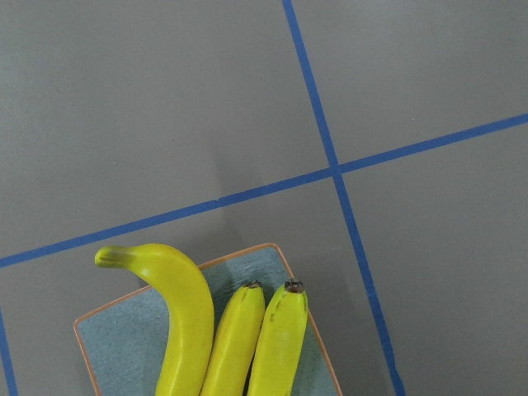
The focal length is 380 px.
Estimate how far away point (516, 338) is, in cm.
39.9
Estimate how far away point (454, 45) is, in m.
0.425
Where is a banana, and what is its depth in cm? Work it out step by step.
Pixel: (239, 327)
Edges: (216, 335), (256, 345)
Apparent size = √((256 − 216)² + (345 − 335)²) = 41 px
True size ≈ 3.8 cm
Depth = focal length × true size ÷ apparent size = 380 × 3.8 ÷ 41 = 35.2 cm
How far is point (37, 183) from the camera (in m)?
0.436
